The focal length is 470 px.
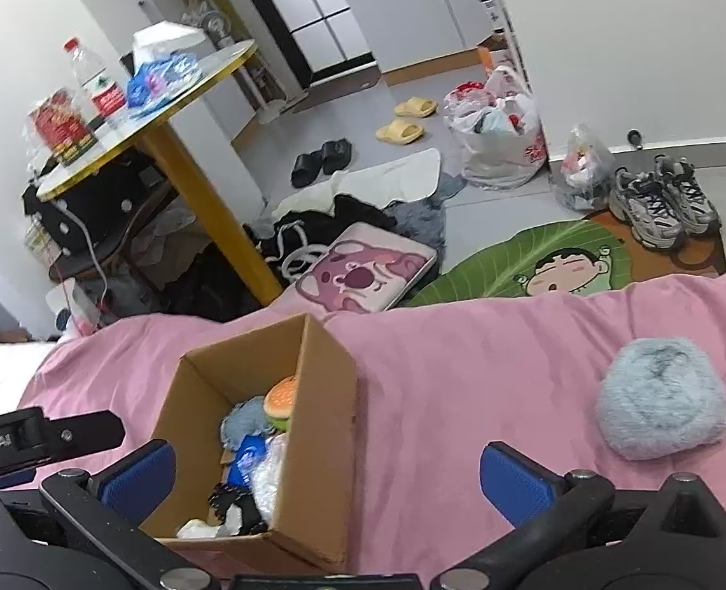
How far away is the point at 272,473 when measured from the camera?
0.300 metres

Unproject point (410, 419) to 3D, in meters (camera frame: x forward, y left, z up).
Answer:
(0.359, -0.037, -0.095)

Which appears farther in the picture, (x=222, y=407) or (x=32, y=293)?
(x=32, y=293)

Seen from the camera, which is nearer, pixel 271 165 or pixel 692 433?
pixel 692 433

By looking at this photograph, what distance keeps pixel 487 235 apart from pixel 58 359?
97.2 cm

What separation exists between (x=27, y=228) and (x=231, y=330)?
115.4cm

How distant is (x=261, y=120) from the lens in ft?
8.552

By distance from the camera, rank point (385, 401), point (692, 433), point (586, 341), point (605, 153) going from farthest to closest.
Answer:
1. point (605, 153)
2. point (385, 401)
3. point (586, 341)
4. point (692, 433)

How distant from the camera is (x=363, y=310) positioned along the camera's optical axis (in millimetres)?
1005

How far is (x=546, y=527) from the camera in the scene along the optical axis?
68 mm

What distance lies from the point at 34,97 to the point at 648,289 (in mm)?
1642

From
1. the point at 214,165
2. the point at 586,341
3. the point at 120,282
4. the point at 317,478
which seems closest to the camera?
the point at 317,478

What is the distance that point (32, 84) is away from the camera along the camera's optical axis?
3.778ft

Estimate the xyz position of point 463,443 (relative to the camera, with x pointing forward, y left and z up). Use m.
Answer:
(0.324, -0.073, -0.105)

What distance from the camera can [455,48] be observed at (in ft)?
6.537

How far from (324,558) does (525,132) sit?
110.5 centimetres

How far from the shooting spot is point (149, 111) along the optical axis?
26.62 inches

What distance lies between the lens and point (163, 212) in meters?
1.465

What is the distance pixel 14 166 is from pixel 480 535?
5.109 ft

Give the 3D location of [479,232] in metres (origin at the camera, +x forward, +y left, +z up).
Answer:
(1.164, -0.293, 0.158)

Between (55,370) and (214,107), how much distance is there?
6.486ft

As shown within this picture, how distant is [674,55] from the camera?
84.3 centimetres
